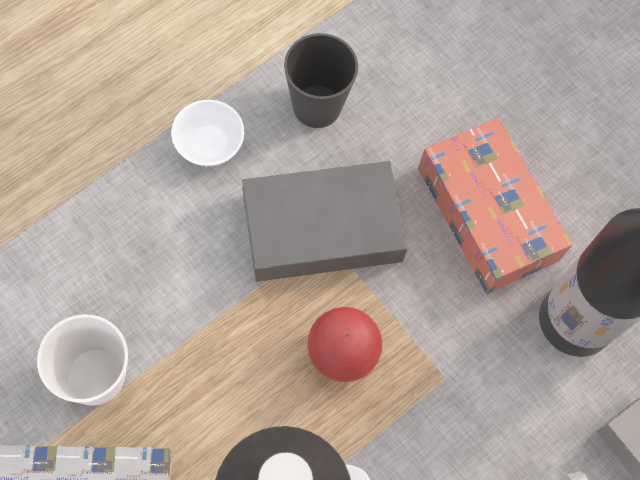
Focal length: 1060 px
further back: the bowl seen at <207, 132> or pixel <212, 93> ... pixel <212, 93>
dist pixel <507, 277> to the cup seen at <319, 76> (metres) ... 0.33
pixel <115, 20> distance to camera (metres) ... 2.17
